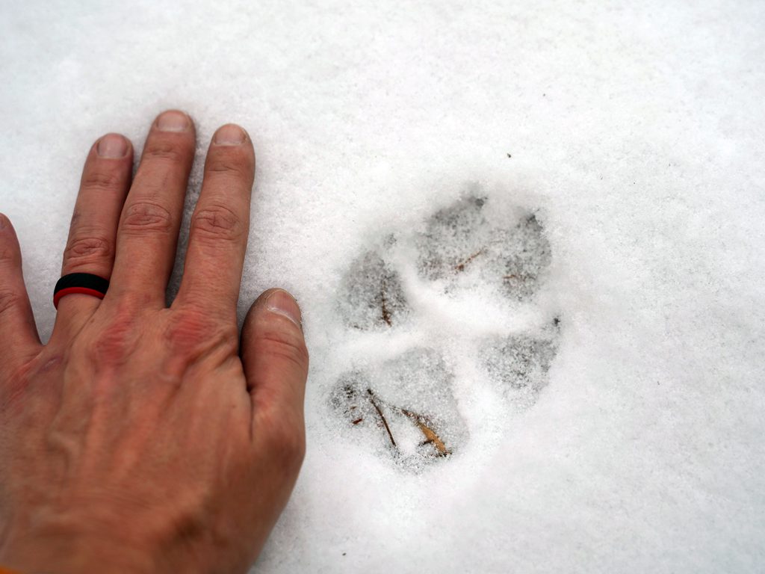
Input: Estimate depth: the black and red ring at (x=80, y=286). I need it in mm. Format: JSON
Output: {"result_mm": 289}
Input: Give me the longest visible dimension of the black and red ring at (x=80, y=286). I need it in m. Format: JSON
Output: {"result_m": 0.022}
